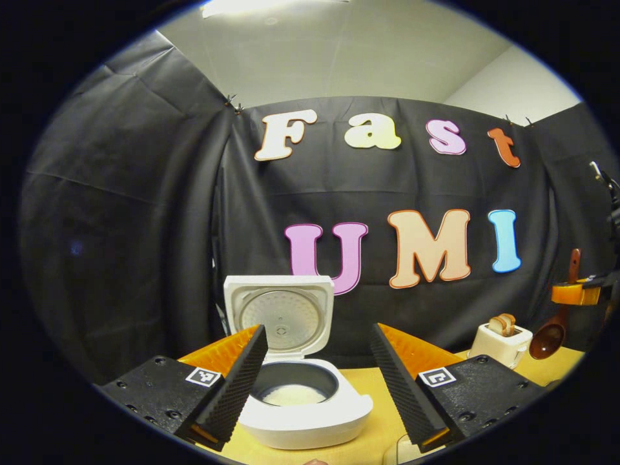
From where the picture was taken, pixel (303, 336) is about 17.0 inches away.
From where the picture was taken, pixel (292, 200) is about 30.8 inches away.
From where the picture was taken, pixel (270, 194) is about 32.0 inches away.
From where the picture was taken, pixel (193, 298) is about 24.8 inches away.
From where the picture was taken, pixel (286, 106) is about 35.1 inches away.
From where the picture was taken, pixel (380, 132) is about 28.5 inches away.
